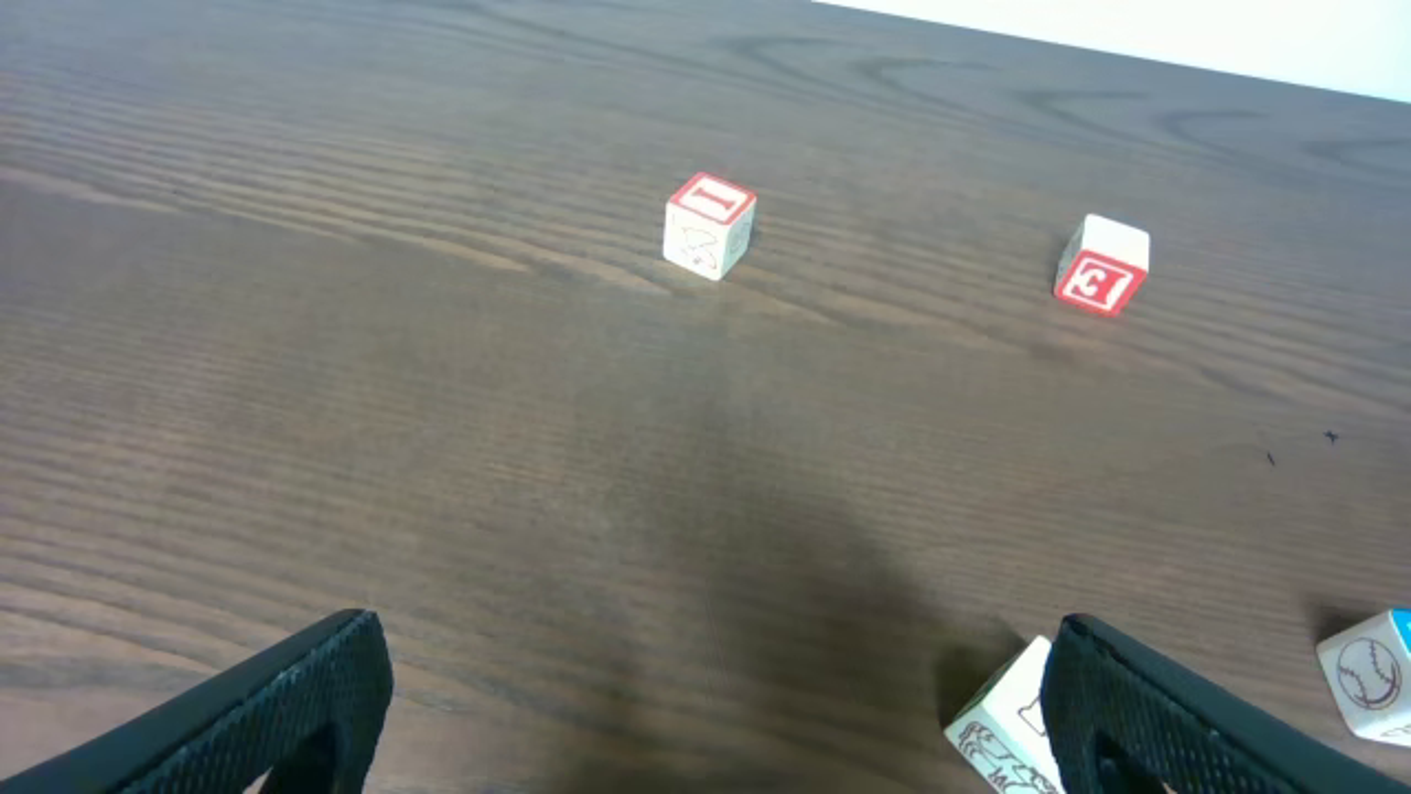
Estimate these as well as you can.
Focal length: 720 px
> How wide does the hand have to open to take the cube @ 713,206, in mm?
About 40 mm.
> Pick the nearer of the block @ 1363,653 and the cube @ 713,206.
The block.
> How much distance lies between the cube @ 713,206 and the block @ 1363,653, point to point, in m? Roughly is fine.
About 0.27 m.
